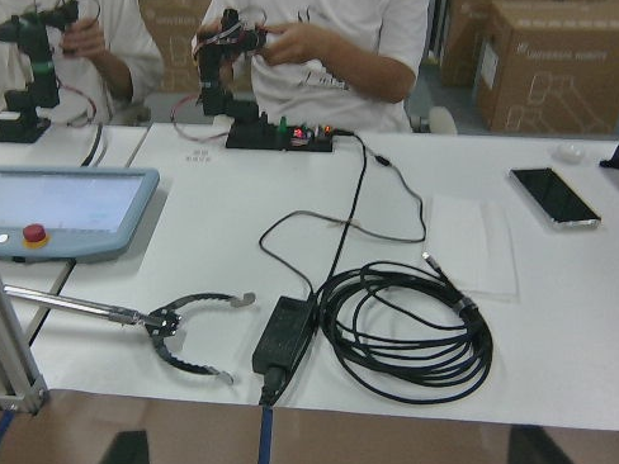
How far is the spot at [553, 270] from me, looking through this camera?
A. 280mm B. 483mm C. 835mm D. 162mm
C
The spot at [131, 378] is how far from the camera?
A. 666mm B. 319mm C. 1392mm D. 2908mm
A
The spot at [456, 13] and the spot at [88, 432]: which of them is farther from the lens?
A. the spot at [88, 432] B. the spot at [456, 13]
B
